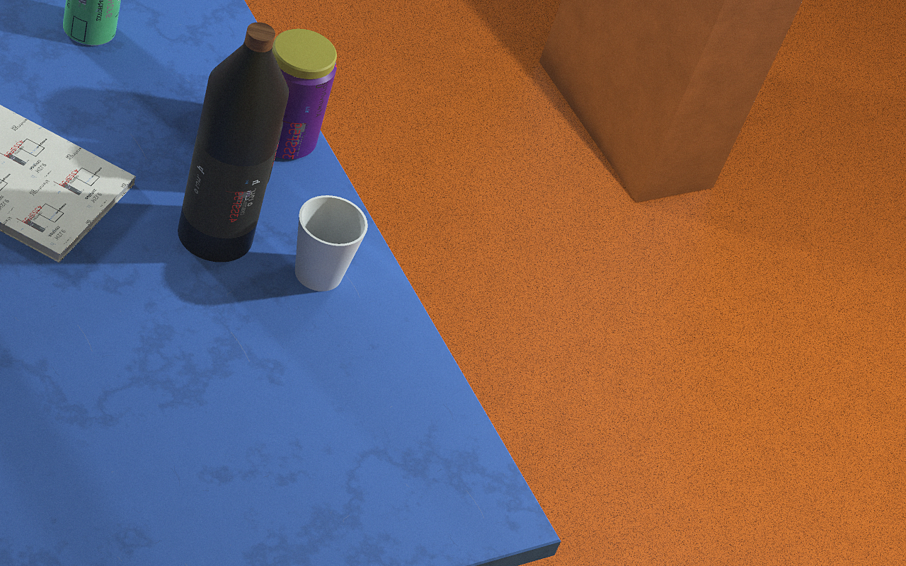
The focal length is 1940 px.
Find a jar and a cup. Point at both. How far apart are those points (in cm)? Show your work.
Jar: pixel (306, 87), depth ≈ 228.4 cm
Cup: pixel (327, 240), depth ≈ 225.8 cm
Difference in the image plane ≈ 18.3 cm
Depth difference = 228.4 - 225.8 = 2.6 cm
Total distance = sqrt(difference in the image plane^2 + depth difference^2) = sqrt(18.3^2 + 2.6^2) = 18.5 cm
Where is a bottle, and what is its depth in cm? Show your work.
Location: (234, 150)
Opposite edges: (197, 133), (274, 149)
Span in the image = sqrt((274 - 197)^2 + (149 - 133)^2) = 79 px
Actual span ≈ 8.6 cm
Depth = focal length * actual span / span in the image = 1940 * 8.6 / 79 = 211.2 cm
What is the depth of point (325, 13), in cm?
373.5
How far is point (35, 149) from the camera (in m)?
2.262
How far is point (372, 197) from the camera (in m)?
3.422
